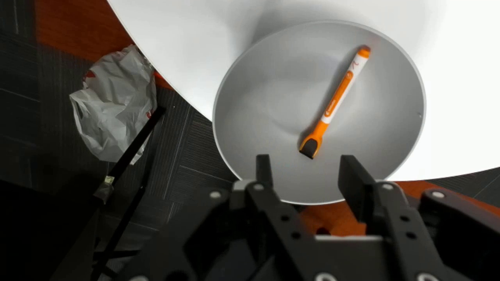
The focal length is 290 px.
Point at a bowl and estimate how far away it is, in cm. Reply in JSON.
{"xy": [258, 97], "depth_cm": 28.7}
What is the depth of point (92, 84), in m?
0.875
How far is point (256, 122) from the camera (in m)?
0.296
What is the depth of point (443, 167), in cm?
34.0
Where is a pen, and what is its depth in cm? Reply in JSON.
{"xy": [336, 100], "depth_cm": 27.8}
